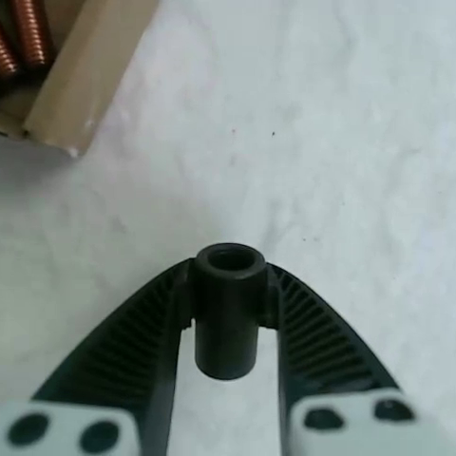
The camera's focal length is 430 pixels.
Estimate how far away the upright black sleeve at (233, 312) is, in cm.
13.3
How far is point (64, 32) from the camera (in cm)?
15.1
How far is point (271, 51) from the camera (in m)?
0.16
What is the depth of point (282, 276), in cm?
12.8
